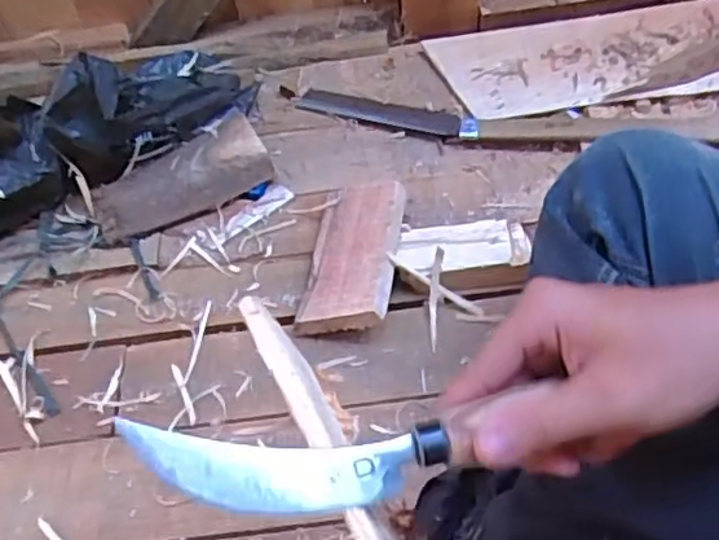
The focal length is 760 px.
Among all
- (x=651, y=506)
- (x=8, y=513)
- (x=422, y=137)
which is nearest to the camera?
(x=651, y=506)

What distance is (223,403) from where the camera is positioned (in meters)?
0.63

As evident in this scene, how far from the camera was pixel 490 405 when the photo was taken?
0.31 m

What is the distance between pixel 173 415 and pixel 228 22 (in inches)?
18.50

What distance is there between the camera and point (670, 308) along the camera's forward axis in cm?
30.9

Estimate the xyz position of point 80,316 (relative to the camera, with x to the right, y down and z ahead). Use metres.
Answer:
(-0.255, 0.042, 0.702)

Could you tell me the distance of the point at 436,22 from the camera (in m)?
0.88

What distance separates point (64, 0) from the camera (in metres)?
0.86

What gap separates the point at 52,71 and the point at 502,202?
0.54 m

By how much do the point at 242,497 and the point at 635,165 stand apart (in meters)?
0.34

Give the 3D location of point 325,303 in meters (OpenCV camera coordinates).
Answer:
(-0.029, 0.027, 0.638)

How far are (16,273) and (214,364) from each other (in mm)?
233

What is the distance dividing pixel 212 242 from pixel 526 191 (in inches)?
11.98

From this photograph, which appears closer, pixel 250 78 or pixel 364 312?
pixel 364 312

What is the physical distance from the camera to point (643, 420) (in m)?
0.29

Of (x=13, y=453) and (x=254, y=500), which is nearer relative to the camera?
(x=254, y=500)

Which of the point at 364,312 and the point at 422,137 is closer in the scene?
the point at 364,312

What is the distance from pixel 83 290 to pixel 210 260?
4.73 inches

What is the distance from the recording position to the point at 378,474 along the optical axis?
302 millimetres

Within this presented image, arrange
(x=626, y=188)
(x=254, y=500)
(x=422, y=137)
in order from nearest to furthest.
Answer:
(x=254, y=500) → (x=626, y=188) → (x=422, y=137)

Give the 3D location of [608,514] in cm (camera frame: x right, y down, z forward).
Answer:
(12.2, 11.9, 38.0)

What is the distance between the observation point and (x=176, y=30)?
0.85 meters

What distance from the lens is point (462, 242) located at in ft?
2.17
